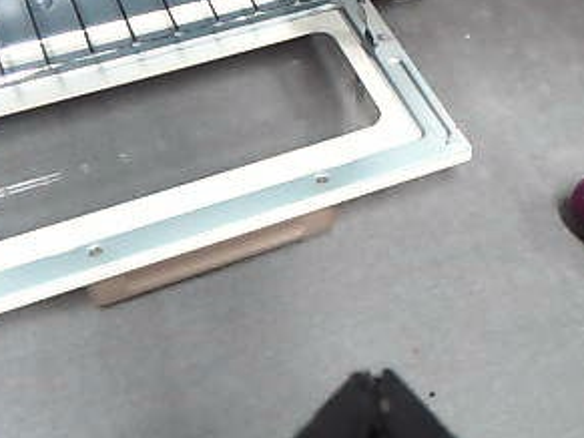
1. please estimate depth for the table located at (518, 396)
I need it in centimetres. Return JSON.
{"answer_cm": 46}
2. Which of the point at (446, 15) or the point at (546, 234) is the shorter distance from the camera? Return JSON.
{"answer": "point at (546, 234)"}
3. Where along the depth axis is the oven door located at (177, 143), counting from the camera? I need it in centimetres. Return JSON.
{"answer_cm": 56}
4. Which one is closer to the lens, the point at (514, 19) or the point at (464, 193), in this image? Return JSON.
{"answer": "point at (464, 193)"}
5. Guess how far the point at (330, 195) is from the lens. I need it in centimetres. Return JSON.
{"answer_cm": 48}
